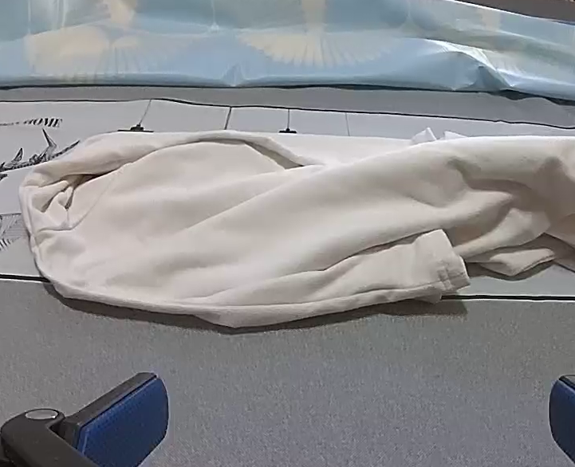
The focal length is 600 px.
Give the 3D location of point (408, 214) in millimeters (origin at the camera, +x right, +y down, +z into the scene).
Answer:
(90, -14, 438)

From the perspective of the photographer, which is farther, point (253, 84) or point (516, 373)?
point (253, 84)

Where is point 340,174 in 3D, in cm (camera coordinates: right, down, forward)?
(4.0, -4.5, 45.5)

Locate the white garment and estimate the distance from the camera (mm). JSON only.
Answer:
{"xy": [348, 223], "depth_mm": 437}

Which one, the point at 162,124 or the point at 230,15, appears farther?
the point at 230,15

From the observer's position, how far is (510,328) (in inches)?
16.35

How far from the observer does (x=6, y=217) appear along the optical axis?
50.5cm

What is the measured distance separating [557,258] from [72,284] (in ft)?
1.295

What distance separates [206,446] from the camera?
329 mm

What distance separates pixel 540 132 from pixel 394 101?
19.0 centimetres

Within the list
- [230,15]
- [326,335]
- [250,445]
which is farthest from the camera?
[230,15]

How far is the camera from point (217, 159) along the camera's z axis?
0.506m

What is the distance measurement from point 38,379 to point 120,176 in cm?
19.4

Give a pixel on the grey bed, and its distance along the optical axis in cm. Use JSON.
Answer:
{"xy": [348, 343], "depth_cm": 40.0}

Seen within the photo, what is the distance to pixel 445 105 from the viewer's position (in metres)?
0.741

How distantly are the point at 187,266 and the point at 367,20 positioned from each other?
0.605 metres

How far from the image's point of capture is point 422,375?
1.240 ft

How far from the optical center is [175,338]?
400 mm

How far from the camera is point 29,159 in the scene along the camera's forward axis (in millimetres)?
585
